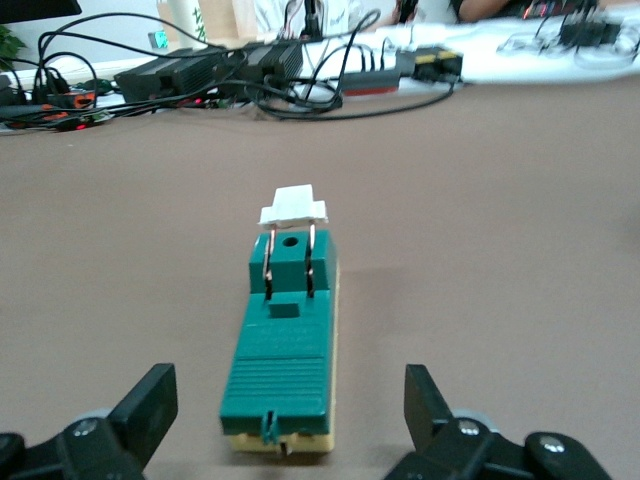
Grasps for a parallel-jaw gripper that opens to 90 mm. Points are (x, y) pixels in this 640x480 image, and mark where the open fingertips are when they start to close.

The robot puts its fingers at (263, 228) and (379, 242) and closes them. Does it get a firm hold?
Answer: No

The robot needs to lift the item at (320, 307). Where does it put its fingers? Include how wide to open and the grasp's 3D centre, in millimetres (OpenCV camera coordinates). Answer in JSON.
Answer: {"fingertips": [[234, 321], [355, 316]], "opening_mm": 64, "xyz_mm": [-15, 39, 203]}

